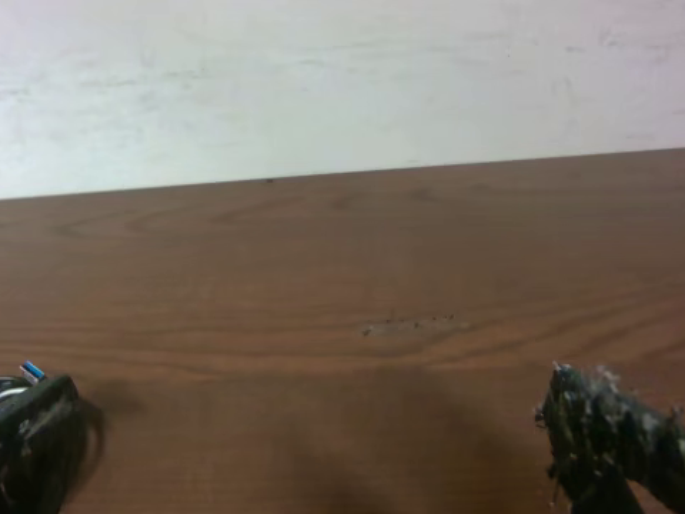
> How far does point column 191, row 311 lie from the point of view of this shot? Reply in plain English.
38.7 centimeters, roughly.
> From where this photo was taken, how far away is point column 191, row 137? Reply in plain English.
58.3 centimeters.
> I'd like the distance from the camera to point column 527, row 309. Reply in plain English.
It's about 37.3 centimeters away.
> Verify: point column 524, row 304 has smaller depth from the camera than point column 206, row 183. (yes/no)
yes
> What depth does the camera see point column 484, row 240 at? Reply in plain English.
Maybe 45.9 centimeters.
